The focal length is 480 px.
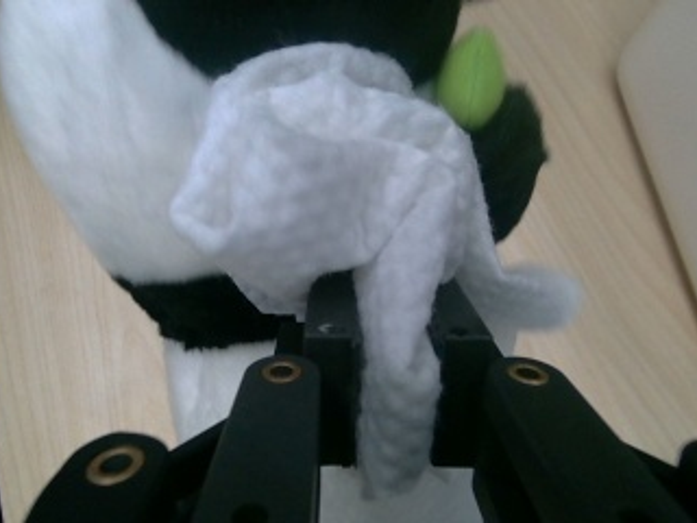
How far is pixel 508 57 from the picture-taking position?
32.7 cm

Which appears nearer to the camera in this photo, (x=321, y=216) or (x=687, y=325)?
(x=321, y=216)

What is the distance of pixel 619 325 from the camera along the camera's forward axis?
0.862 feet

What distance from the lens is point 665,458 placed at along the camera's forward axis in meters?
0.24

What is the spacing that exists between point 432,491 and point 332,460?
1.9 centimetres

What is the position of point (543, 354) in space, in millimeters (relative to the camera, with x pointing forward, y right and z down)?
(252, 102, 48)

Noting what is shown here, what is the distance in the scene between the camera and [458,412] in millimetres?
78

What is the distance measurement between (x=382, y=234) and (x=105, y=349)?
192 mm

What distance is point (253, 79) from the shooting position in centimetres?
8.8

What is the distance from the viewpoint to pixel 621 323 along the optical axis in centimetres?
26.4

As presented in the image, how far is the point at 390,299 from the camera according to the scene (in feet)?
0.27

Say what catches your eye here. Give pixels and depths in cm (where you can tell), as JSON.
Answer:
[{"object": "crumpled white wipe", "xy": [336, 205], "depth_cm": 8.5}, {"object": "green tag", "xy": [469, 75]}]

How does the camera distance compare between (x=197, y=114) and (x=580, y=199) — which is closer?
(x=197, y=114)

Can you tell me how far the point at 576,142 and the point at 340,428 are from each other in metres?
0.29

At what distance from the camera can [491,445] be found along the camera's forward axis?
71mm

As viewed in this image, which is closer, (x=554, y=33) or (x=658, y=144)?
(x=658, y=144)

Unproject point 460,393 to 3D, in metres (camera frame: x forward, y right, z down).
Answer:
(0.077, 0.018, 0.021)

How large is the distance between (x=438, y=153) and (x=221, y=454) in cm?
6.4
